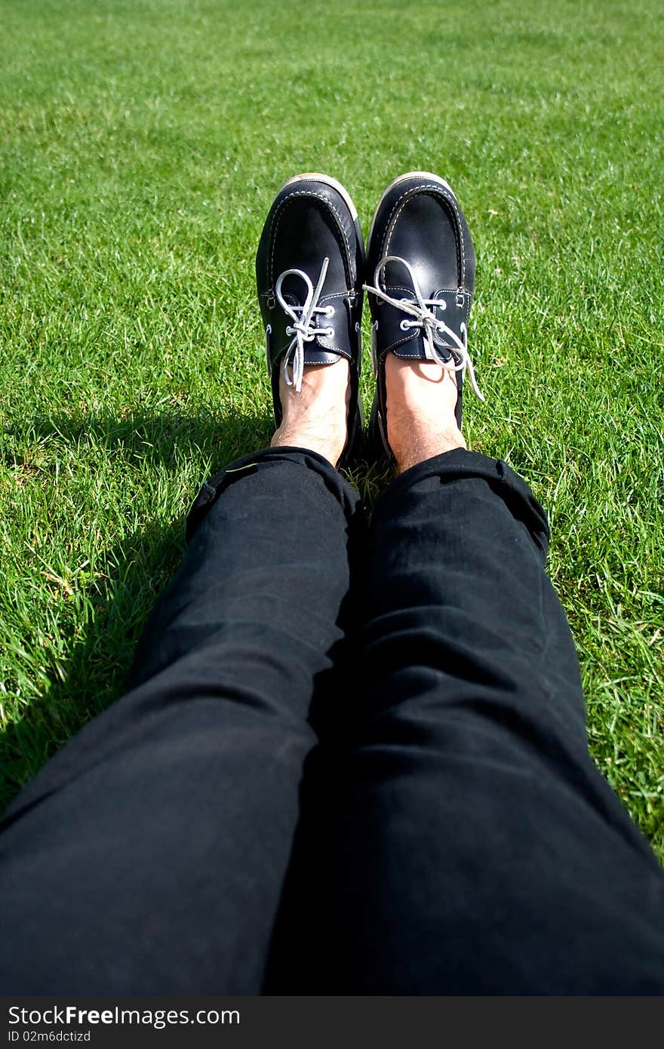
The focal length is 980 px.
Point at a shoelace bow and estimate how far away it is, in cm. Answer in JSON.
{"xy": [427, 322], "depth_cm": 97.6}
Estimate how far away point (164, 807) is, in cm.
54.1
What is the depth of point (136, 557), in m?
0.85
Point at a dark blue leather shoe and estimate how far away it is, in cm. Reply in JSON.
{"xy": [312, 285], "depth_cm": 100.3}
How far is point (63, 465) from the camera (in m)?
0.94
